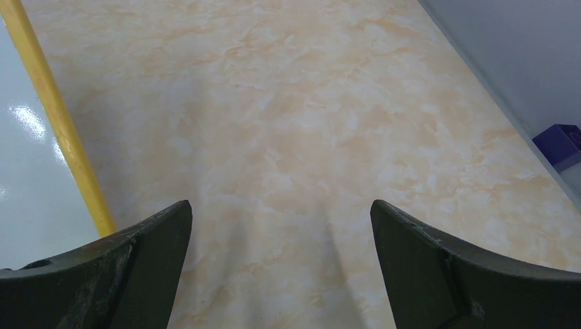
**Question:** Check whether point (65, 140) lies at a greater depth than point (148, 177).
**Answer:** nope

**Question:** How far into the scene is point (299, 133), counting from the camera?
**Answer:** 0.260 meters

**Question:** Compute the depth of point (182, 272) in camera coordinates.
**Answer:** 0.198 meters

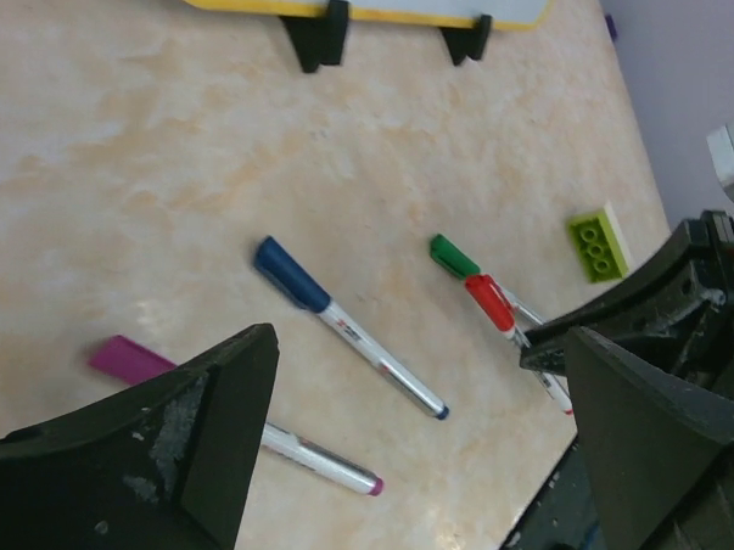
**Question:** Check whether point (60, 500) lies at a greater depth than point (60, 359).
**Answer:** nope

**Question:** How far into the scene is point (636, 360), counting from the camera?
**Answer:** 0.114 meters

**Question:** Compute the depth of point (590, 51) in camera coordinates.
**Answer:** 0.598 meters

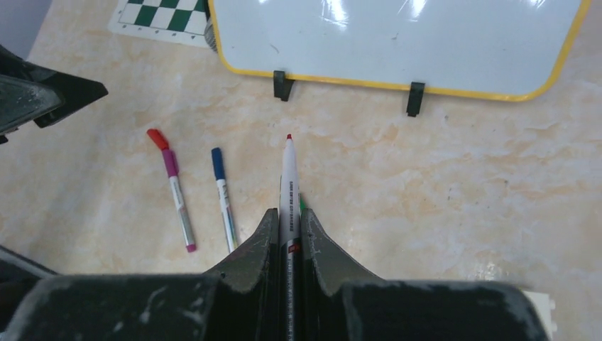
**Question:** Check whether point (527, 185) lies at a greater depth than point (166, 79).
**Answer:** nope

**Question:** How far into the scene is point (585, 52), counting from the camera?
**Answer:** 0.291 meters

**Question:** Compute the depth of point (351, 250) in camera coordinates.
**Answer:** 0.315 meters

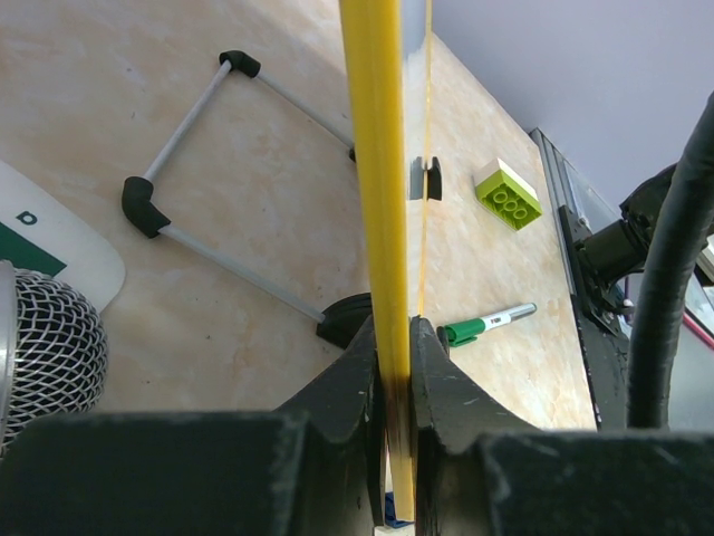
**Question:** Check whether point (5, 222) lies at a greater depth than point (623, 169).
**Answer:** nope

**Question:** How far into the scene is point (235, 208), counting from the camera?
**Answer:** 0.241 meters

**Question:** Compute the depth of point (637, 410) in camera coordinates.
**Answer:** 0.092 meters

